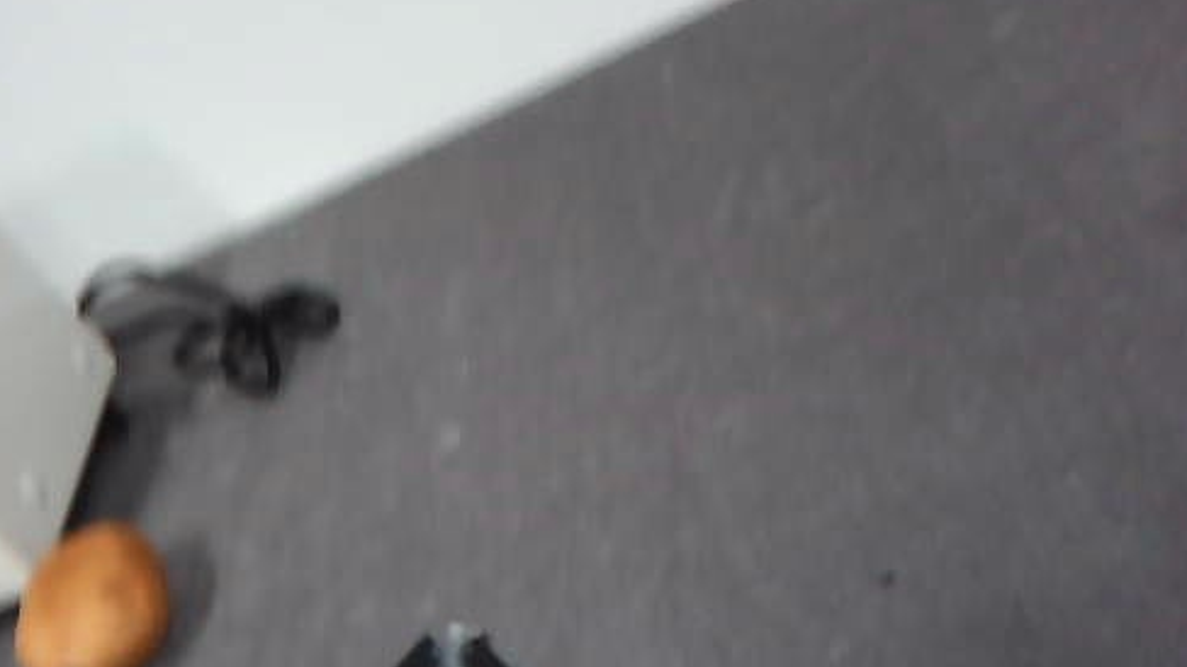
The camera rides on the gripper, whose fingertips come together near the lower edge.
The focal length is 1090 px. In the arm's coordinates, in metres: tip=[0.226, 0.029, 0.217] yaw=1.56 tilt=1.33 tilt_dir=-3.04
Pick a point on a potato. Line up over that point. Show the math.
Potato: pixel (96, 612)
Spot straight below the gripper: below the picture
Gap right in the picture: about -0.240 m
Gap up in the picture: about 0.243 m
Picture right, in the arm's axes = (cos(yaw), sin(yaw)) = (cos(1.56), sin(1.56)) = (0.011, 1.000)
Picture up, in the arm's axes = (-sin(yaw), cos(yaw)) = (-1.000, 0.011)
Move = gap right * picture right + gap up * picture up = -0.240 * (0.011, 1.000) + 0.243 * (-1.000, 0.011) = (-0.246, -0.237) m
Goal = tip + move = (0.226, 0.029) + (-0.246, -0.237) = (-0.020, -0.208) m
Length of the move = sqrt((-0.246)^2 + (-0.237)^2) = 0.342 m
Lined up to begin with (within 0.02 m)? 0.342 >= 0.02, so no
